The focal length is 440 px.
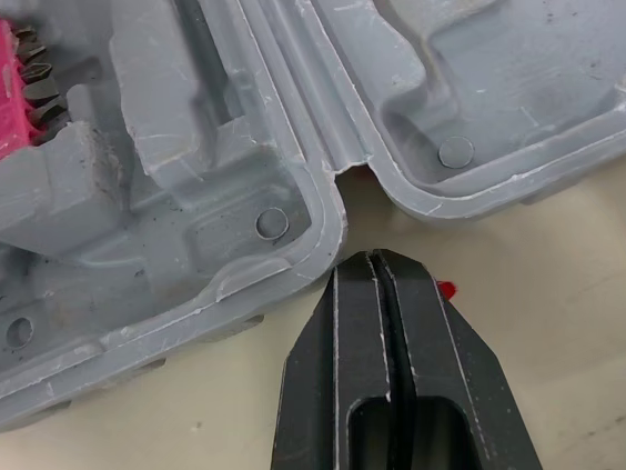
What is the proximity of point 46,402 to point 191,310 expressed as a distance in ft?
0.134

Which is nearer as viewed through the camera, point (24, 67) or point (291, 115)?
point (291, 115)

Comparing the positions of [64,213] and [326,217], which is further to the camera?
[64,213]

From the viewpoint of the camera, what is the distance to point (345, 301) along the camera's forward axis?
0.071 m

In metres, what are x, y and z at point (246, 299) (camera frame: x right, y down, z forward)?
(-0.014, 0.013, 0.090)

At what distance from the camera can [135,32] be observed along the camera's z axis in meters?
0.132

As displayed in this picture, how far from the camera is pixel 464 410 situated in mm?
55

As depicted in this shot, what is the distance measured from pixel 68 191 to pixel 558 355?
13.5 centimetres

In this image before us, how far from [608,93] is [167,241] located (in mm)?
121

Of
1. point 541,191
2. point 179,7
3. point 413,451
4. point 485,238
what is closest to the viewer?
point 413,451

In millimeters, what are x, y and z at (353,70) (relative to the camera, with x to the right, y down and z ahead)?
(10, -40, 106)

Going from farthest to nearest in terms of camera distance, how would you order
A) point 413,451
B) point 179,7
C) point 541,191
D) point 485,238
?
point 179,7 → point 485,238 → point 541,191 → point 413,451

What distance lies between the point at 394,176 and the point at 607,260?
5.9 centimetres

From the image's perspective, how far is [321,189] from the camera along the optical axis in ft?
0.308

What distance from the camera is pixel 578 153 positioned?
0.083 m

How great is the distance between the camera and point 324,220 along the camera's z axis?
0.299 ft

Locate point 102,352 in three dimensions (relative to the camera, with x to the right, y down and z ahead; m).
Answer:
(-0.046, 0.026, 0.097)

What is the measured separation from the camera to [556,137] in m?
0.087

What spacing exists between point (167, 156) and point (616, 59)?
0.120 meters

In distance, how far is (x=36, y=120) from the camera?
143 mm

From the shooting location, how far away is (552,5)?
0.117 meters

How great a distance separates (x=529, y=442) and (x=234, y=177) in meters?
0.096

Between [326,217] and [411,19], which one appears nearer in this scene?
[326,217]
